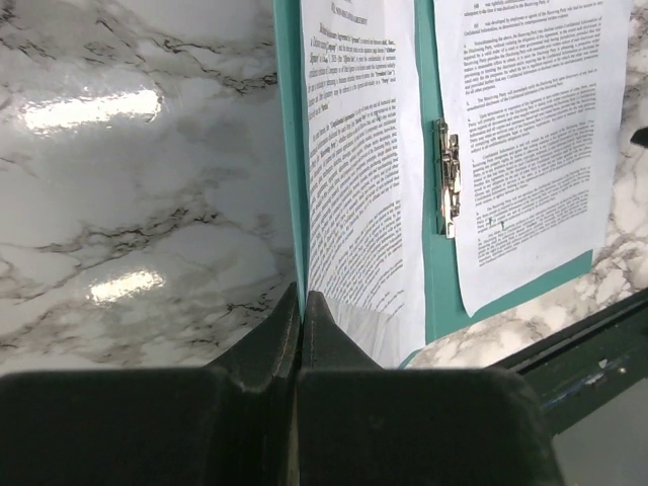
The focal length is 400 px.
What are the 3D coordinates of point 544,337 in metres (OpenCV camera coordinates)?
(0.253, 0.104, 0.458)

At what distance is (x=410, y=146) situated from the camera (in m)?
0.299

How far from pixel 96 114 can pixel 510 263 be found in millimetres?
368

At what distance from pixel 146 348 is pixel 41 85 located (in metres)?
0.164

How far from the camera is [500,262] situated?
38.5 centimetres

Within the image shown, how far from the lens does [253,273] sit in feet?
0.919

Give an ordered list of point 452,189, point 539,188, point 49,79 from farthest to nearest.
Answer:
point 539,188, point 452,189, point 49,79

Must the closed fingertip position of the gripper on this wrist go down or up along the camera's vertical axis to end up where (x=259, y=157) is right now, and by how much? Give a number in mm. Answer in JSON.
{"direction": "up", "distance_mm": 78}

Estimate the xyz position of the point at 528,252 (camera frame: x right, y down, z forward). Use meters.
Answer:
(0.205, 0.005, 0.400)

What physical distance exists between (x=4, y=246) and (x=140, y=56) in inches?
5.03

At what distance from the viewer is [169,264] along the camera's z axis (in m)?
0.254

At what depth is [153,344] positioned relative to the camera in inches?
10.30

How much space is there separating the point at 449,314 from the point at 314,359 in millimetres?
313

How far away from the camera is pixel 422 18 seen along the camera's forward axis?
11.17 inches

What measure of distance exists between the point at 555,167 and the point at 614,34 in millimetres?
140

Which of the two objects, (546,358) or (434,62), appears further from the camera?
(546,358)

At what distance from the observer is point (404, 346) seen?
338 mm

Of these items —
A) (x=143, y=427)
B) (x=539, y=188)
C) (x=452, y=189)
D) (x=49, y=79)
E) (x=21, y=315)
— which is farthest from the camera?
(x=539, y=188)

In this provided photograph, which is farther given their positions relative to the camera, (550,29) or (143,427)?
(550,29)

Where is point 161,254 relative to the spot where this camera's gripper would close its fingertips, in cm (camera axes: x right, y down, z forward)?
(-9.8, -1.4, 10.1)

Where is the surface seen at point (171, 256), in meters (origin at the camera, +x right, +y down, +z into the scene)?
(-0.099, 0.006, 0.253)

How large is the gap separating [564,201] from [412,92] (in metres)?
0.227

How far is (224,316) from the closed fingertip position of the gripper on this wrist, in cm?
14.8

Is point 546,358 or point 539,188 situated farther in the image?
point 546,358

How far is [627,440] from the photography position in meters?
0.621

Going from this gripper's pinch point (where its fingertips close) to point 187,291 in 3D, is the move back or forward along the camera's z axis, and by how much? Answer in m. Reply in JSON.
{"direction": "forward", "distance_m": 0.114}

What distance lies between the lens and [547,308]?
0.445m
